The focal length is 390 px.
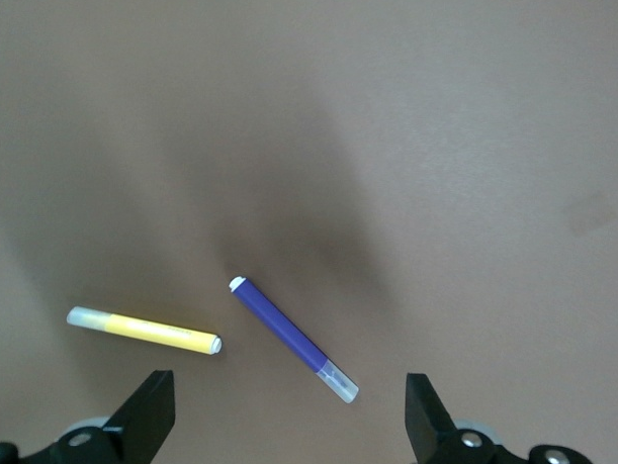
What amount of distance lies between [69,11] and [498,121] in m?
0.326

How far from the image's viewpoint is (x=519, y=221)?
273 mm

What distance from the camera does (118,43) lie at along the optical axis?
29.6 cm

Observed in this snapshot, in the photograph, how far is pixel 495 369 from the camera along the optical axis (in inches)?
11.60

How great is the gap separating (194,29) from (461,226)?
24.1cm

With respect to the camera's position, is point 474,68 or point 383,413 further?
point 383,413

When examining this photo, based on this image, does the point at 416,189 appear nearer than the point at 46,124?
Yes

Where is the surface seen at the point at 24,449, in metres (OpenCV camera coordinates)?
(-0.274, 0.210, 0.380)

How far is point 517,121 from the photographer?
26.2 centimetres

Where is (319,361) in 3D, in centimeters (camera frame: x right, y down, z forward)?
(0.8, 10.3, 31.1)

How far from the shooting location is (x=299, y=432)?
33.0 centimetres

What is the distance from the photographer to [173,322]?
1.084ft

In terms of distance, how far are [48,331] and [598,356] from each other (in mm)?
452

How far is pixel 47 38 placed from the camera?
12.00 inches

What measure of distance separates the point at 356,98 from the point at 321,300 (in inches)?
6.03

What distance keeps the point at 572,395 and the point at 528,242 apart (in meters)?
0.125

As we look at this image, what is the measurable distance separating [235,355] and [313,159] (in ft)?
0.569

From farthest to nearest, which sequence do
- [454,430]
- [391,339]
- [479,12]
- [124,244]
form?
1. [124,244]
2. [391,339]
3. [479,12]
4. [454,430]

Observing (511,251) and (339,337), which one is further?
(339,337)

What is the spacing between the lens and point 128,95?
0.991 feet

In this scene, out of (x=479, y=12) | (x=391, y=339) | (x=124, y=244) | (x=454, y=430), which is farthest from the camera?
(x=124, y=244)

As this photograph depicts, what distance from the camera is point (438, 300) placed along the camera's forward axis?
0.292 meters

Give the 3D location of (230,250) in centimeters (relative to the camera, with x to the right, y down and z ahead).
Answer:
(-6.2, 1.4, 31.1)
